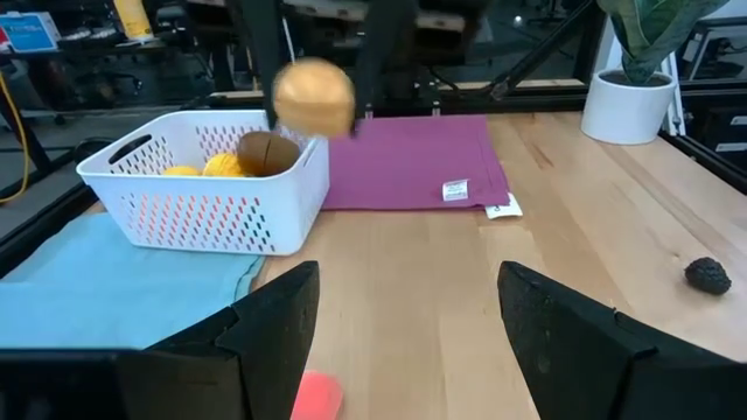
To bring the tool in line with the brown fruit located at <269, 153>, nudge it left.
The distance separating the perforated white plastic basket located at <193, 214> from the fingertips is 25.9 cm.
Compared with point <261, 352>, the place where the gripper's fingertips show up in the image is higher.
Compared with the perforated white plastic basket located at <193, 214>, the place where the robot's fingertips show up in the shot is lower.
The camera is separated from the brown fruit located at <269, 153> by 37.4 cm.
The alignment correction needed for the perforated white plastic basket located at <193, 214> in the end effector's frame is 16.2 cm to the left and 5.1 cm down.
